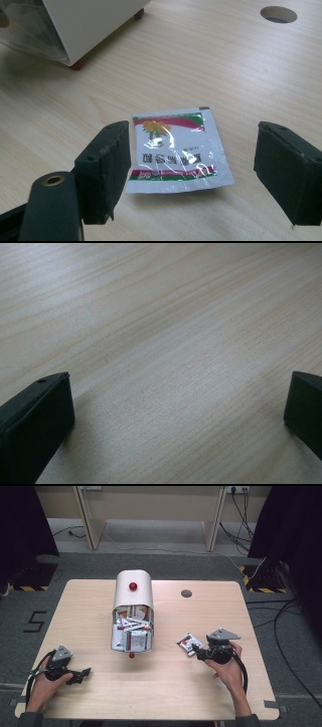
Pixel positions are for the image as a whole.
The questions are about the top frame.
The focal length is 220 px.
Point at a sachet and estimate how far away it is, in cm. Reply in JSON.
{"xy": [176, 150], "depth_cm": 16.3}
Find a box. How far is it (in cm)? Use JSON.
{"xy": [81, 25], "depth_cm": 20.5}
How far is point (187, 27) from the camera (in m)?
0.286
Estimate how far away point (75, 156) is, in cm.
17.4
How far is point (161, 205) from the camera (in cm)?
15.0
